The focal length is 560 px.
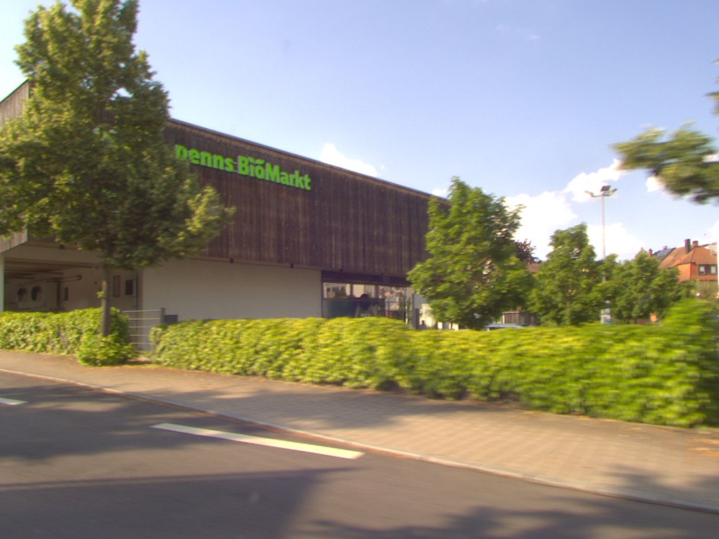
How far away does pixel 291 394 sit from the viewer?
8.80 meters

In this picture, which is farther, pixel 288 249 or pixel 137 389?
pixel 288 249

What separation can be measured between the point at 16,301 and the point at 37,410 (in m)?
34.6

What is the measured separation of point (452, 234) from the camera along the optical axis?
18596 millimetres

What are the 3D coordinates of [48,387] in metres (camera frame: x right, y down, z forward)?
(-5.59, 2.03, 9.74)

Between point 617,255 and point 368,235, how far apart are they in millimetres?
13461

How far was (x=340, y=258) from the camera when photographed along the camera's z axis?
3084 cm

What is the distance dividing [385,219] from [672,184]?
94.1 ft

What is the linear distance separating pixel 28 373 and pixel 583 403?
10.9 meters

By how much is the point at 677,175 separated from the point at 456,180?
13.3 m

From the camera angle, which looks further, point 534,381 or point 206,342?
point 206,342

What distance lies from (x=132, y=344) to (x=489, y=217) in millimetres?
11567

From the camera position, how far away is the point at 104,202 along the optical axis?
12.0 meters

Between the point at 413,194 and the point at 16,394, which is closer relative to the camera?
the point at 16,394

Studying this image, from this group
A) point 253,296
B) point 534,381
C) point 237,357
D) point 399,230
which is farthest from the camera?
point 399,230

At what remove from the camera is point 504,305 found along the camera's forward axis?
18.3 metres

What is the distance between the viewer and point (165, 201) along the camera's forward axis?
11.7 m

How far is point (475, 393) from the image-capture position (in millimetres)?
7842

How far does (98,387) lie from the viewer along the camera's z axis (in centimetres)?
974

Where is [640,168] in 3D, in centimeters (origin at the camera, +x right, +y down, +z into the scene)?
(278, -96, 573)

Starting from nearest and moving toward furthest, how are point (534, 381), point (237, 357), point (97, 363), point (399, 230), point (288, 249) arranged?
point (534, 381) < point (237, 357) < point (97, 363) < point (288, 249) < point (399, 230)

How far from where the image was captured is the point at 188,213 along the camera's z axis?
1168 centimetres

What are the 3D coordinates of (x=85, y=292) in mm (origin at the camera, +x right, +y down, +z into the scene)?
(-15124, 1221, 30187)
